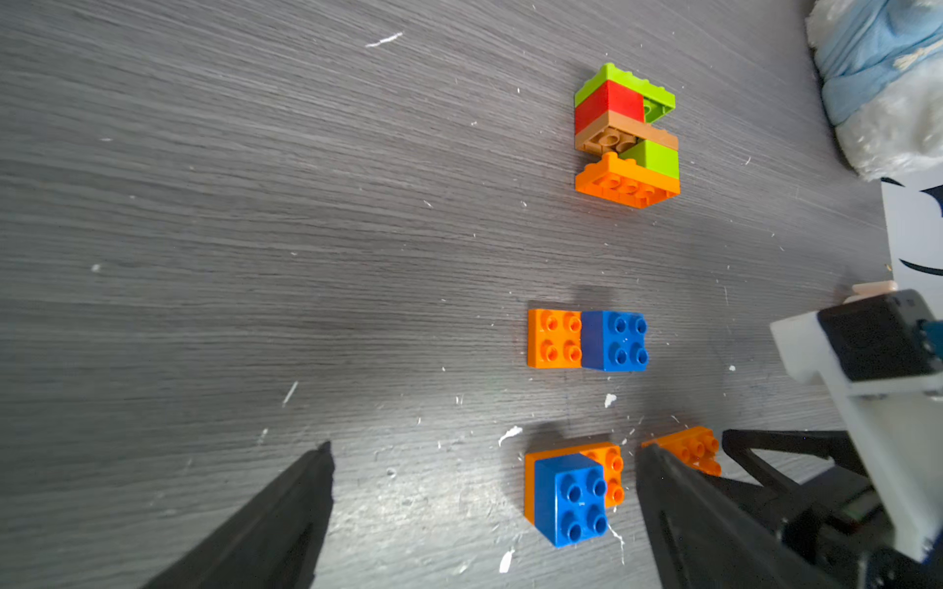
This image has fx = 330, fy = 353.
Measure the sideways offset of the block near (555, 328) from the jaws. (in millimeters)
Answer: It's 43 mm to the right.
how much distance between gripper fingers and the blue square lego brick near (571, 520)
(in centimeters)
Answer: My estimate: 9 cm.
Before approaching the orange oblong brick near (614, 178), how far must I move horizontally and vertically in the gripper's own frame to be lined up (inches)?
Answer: In the end effector's frame, pointing the fingers straight at the orange oblong brick near (614, 178) calls for a shift of 3 in to the right and 2 in up.
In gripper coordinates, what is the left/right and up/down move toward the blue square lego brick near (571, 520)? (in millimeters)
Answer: It's 43 mm to the right and 77 mm down.
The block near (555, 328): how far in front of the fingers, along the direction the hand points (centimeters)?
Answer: I'd say 9 cm.
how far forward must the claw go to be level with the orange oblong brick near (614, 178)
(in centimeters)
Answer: 15 cm ahead.
